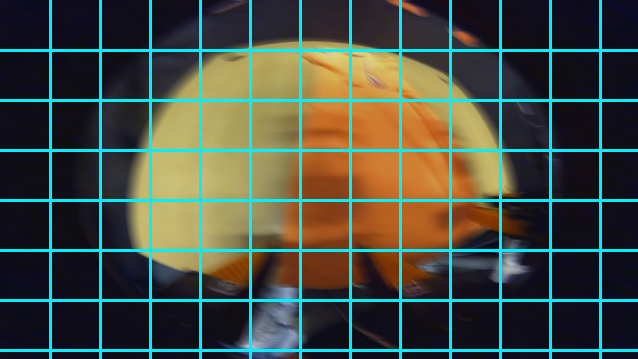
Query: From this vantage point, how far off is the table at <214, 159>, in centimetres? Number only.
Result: 20.1
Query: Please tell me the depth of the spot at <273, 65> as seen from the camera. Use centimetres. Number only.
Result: 28.4
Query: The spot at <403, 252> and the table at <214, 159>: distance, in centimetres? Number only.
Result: 30.8
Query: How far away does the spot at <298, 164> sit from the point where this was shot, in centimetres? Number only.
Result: 20.5
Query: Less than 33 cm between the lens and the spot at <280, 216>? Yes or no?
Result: yes
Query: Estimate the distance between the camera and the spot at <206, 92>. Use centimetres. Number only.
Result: 24.4
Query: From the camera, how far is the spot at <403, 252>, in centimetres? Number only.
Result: 17.3
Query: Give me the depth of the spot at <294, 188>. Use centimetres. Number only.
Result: 19.6
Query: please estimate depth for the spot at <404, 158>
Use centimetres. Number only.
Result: 21.4
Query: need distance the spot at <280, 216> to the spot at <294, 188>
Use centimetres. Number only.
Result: 4.4
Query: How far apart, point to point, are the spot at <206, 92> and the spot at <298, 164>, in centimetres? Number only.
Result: 32.1
